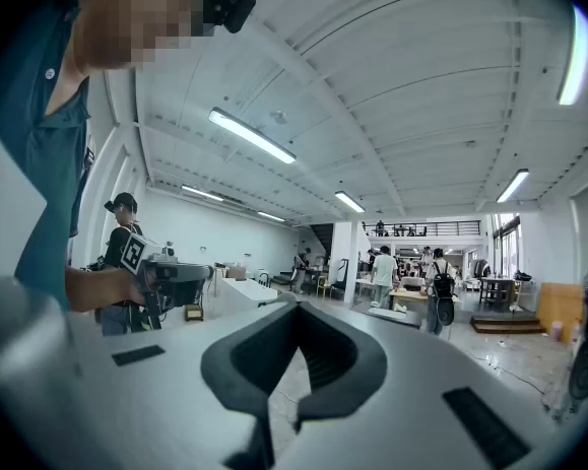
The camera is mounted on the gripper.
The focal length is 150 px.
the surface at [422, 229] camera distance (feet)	18.6
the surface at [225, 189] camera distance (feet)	13.2
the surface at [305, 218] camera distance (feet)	18.2
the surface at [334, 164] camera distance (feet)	7.9
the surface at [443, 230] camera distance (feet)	16.8
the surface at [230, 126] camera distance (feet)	4.6
